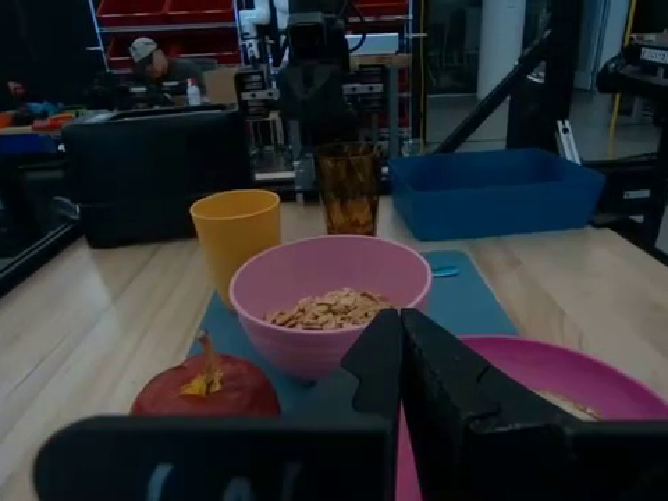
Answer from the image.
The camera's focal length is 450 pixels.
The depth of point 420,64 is 4.10 m.
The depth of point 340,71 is 0.53 m.
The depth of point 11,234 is 2.72 m.
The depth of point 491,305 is 0.42 m.
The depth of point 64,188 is 2.57 m.
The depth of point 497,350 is 0.32 m.
